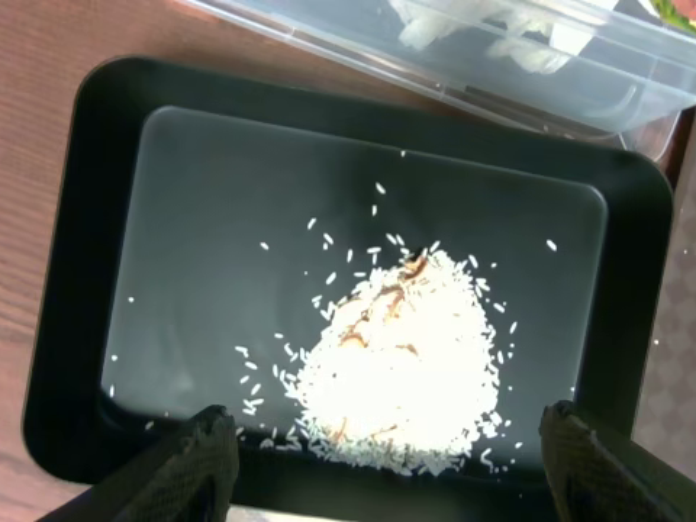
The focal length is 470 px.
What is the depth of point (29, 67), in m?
0.237
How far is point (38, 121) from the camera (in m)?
0.238
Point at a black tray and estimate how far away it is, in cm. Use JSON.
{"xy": [215, 157], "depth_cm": 24.0}
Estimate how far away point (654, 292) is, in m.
0.222
